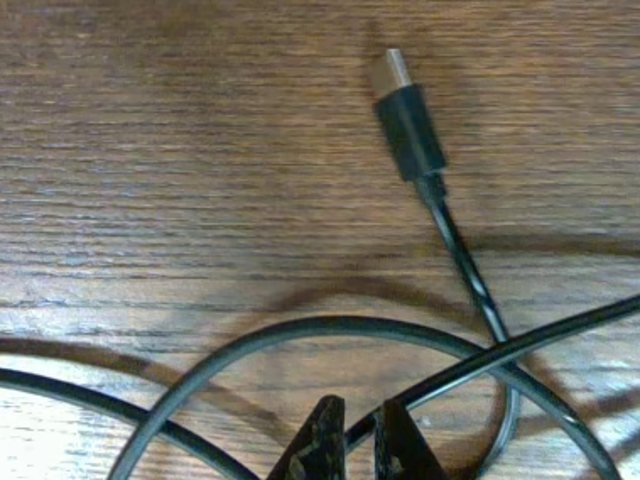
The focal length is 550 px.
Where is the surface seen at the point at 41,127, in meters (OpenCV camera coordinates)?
(-0.056, -0.023, 0.116)

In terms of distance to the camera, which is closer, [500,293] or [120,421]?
[500,293]

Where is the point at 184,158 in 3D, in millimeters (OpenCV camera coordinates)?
(-27, -17, 113)

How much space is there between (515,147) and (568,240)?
0.073ft

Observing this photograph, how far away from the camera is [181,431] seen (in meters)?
0.132

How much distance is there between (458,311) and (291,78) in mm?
59

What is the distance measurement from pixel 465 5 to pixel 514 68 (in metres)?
0.015

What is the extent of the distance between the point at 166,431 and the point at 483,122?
10.0 cm

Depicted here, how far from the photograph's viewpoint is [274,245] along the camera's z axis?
0.116 m

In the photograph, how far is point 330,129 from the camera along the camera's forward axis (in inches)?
4.23

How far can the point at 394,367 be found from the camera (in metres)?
0.121

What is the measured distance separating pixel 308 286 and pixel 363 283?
12 millimetres

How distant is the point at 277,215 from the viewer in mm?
114

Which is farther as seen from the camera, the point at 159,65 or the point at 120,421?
the point at 120,421

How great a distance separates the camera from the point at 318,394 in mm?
125

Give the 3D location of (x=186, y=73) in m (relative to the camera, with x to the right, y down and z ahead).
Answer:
(-0.026, -0.032, 0.109)

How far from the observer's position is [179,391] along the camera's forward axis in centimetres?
12.8

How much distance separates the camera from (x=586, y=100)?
99mm

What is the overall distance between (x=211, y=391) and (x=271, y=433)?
0.67 inches

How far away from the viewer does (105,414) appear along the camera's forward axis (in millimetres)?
134

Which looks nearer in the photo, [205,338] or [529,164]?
[529,164]
